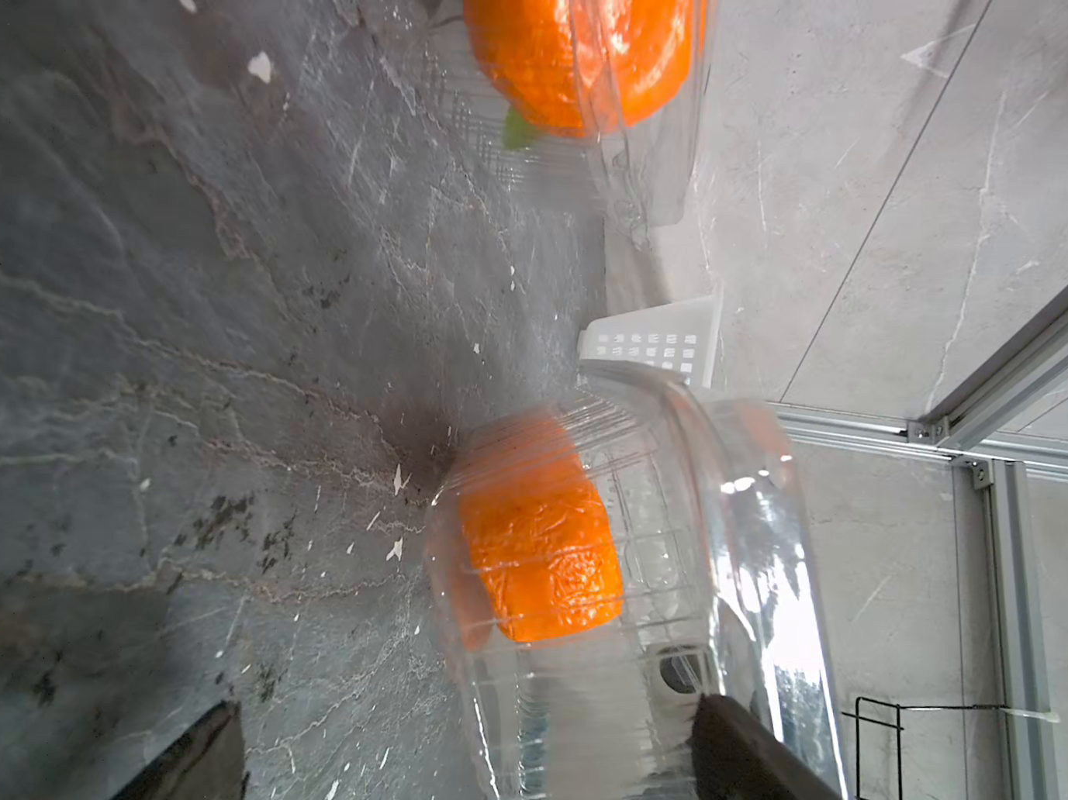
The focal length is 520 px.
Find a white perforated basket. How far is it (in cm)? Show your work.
Position in the image: (665, 337)
Edge pixels: (588, 326), (718, 342)
Span in pixels = √((718 − 588)² + (342 − 326)²) = 131 px
True span ≈ 10.4 cm
Depth = focal length × true span / span in pixels = 520 × 10.4 / 131 = 41.3 cm
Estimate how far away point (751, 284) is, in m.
0.524
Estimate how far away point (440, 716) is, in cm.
25.3
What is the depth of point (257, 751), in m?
0.128
